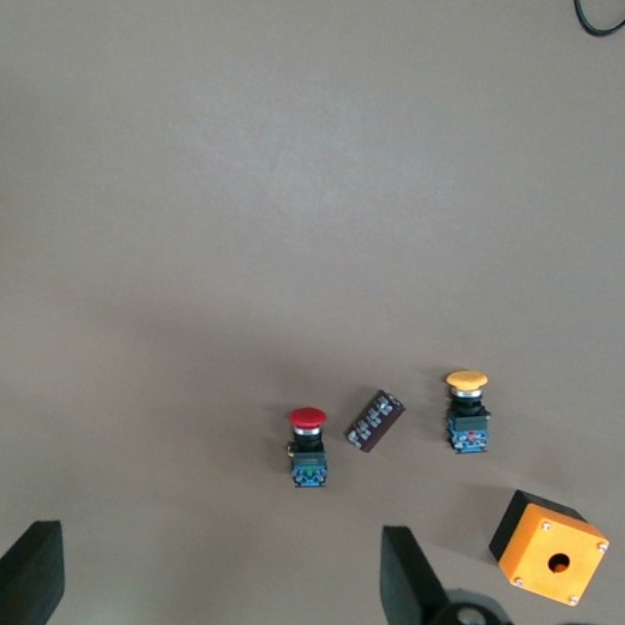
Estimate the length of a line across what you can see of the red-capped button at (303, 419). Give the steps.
Real span ≈ 3.7 cm
Edges: (289, 419), (326, 419)
Span in pixels = 326 - 289 = 37 px
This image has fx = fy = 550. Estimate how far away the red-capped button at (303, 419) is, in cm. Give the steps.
Depth = focal length · real span / span in pixels = 550 · 3.7 / 37 = 55.0 cm
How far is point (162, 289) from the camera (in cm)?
56.6
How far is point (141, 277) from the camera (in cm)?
56.5
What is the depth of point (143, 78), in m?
0.53
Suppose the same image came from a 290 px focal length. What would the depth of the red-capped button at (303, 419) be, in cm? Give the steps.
Depth = focal length · real span / span in pixels = 290 · 3.7 / 37 = 29.0 cm
